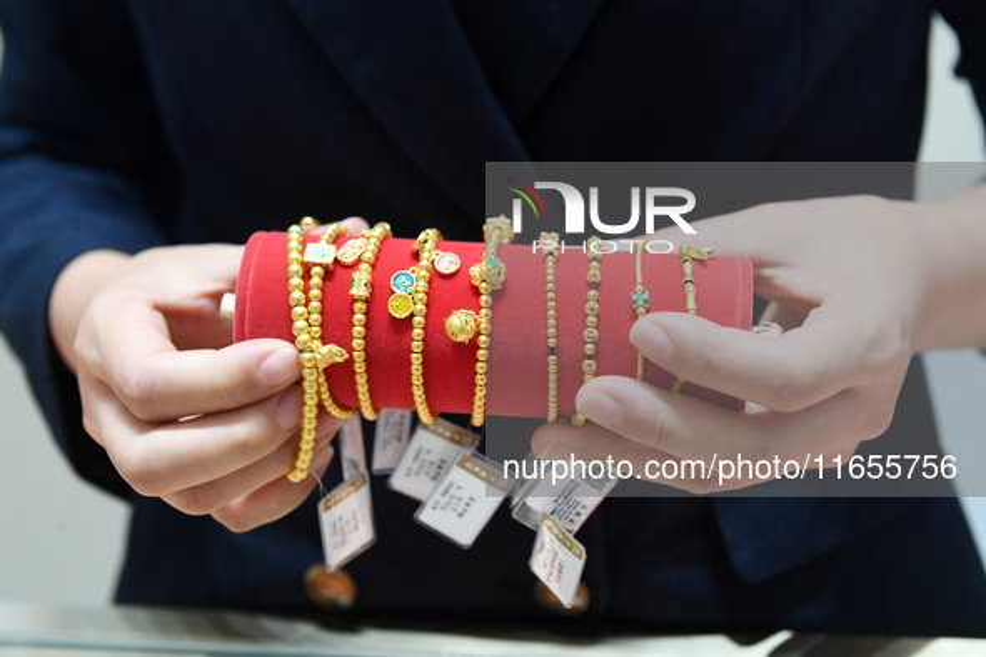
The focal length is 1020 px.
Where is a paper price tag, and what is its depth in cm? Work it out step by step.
Position in the image: (346, 522)
Endpoints: (337, 569), (359, 474)
Span in the image = √((359 - 337)² + (569 - 474)²) = 98 px
Physical span ≈ 3.6 cm
Distance from the camera = focal length × physical span / span in the image = 1020 × 3.6 / 98 = 37.5 cm
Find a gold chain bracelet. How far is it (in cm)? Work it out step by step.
Position in the image: (311, 331)
Endpoints: (304, 477), (307, 217)
Span in the image = √((307 - 304)² + (477 - 217)²) = 260 px
Physical span ≈ 8.0 cm
Distance from the camera = focal length × physical span / span in the image = 1020 × 8.0 / 260 = 31.4 cm
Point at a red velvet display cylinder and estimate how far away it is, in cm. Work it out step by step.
Position in the image: (509, 322)
Endpoints: (234, 322), (749, 322)
Span in the image = 749 - 234 = 515 px
Physical span ≈ 15.9 cm
Distance from the camera = focal length × physical span / span in the image = 1020 × 15.9 / 515 = 31.5 cm
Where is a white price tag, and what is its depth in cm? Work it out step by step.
Position in the image: (464, 499)
Endpoints: (437, 532), (494, 464)
Span in the image = √((494 - 437)² + (532 - 464)²) = 89 px
Physical span ≈ 3.2 cm
Distance from the camera = focal length × physical span / span in the image = 1020 × 3.2 / 89 = 36.7 cm
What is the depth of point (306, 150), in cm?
39.4
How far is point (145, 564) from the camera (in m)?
0.494
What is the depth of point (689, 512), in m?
0.417
